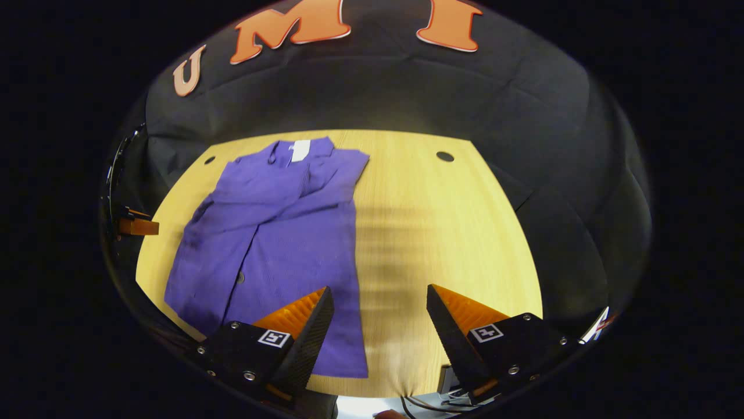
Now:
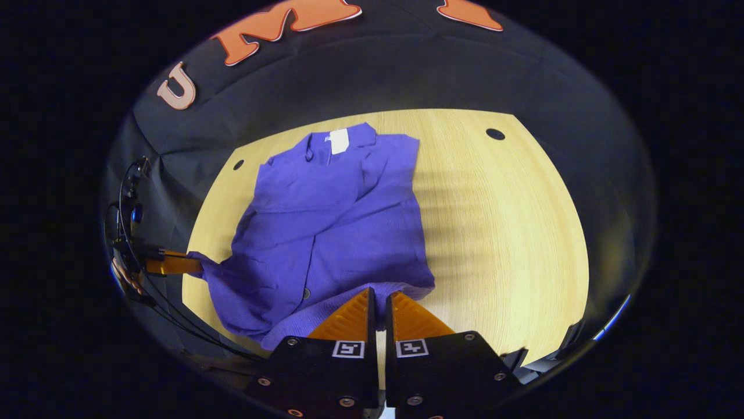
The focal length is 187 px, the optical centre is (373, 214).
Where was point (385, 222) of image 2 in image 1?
[321, 221]
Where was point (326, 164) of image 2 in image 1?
[284, 168]
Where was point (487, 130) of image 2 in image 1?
[438, 153]
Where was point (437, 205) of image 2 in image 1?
[373, 211]
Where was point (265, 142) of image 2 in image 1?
[238, 144]
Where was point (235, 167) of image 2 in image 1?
[205, 162]
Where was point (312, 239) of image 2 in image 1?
[255, 228]
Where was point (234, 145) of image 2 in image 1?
[211, 141]
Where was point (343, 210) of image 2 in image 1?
[286, 207]
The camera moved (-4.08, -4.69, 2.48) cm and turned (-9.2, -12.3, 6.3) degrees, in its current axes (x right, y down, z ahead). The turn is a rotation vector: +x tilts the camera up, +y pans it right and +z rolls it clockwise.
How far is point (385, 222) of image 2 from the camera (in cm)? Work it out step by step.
In image 1: (321, 221)
Lens distortion: small
Corrected for the turn = (321, 221) rotated by (9.2, 12.3, -6.3) degrees = (362, 194)
Shift in y = 194 - 222 = -28 px
Pixels from centre = 194 - 214 = -20 px
Depth = (focal length * move down - pixels from centre * move ahead) / shift = (187 * (-4.69) - (-20) * 2.48) / (-28) = (-877.03 - (-49.6)) / (-28) = -827.43 / (-28) = 29.6 cm
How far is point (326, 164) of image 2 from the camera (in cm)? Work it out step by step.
In image 1: (284, 168)
Lens distortion: too large to triangulate
Depth ~ 41.3 cm
